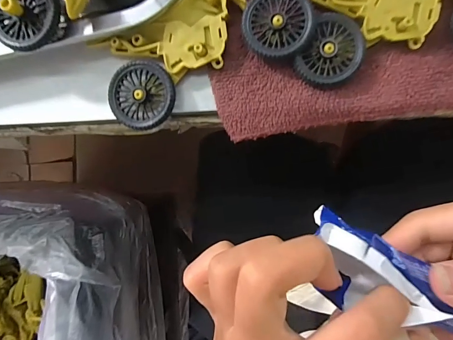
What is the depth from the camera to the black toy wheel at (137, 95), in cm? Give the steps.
Edge pixels: (141, 60), (141, 131)
Physical size across the line of sight ≈ 3.9 cm
Size in pixels = 131 − 60 = 71 px
Focal length ≈ 320 px
Depth = focal length × physical size ÷ size in pixels = 320 × 3.9 ÷ 71 = 17.6 cm
